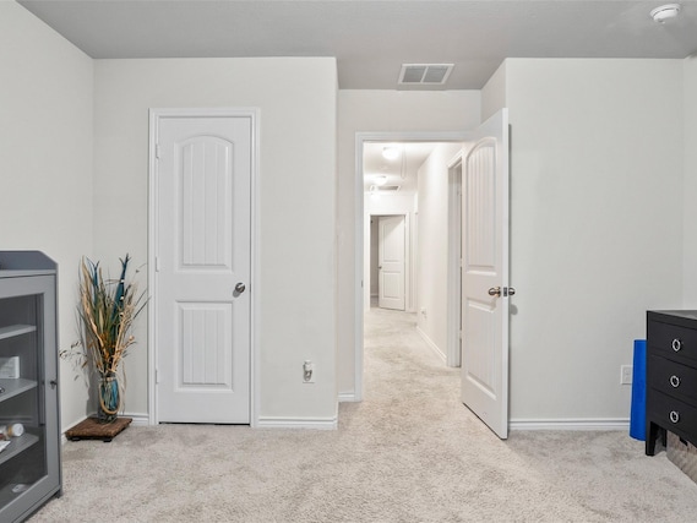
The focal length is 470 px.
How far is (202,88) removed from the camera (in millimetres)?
3096

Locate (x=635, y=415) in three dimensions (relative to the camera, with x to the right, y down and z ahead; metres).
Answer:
(1.78, 0.96, 2.95)

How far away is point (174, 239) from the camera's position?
3085 mm

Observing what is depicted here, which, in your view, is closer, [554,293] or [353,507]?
[353,507]

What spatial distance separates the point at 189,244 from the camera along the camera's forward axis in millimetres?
3081

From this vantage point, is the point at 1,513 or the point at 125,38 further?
the point at 125,38

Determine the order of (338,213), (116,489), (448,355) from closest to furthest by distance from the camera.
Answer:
(116,489) → (338,213) → (448,355)

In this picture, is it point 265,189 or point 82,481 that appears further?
point 265,189

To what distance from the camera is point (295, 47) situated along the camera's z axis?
2.92 m

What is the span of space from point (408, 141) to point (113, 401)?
279 cm

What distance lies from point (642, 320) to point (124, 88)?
3743mm

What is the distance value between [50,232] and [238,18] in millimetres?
1602

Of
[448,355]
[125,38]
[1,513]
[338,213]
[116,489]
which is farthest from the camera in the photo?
[448,355]

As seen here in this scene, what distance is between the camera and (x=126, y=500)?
2.14 metres

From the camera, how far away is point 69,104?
284cm

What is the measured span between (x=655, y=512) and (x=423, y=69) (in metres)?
2.83

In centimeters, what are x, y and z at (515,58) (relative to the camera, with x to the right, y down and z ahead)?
(109, -133, 310)

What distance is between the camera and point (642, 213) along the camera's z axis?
3.12 meters

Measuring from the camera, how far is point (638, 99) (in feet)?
10.2

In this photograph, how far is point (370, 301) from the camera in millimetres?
10829

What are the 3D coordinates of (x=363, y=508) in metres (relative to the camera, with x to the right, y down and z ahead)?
(0.06, 1.09, 2.08)

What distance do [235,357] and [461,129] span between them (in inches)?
94.5

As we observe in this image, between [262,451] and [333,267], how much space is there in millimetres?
1192
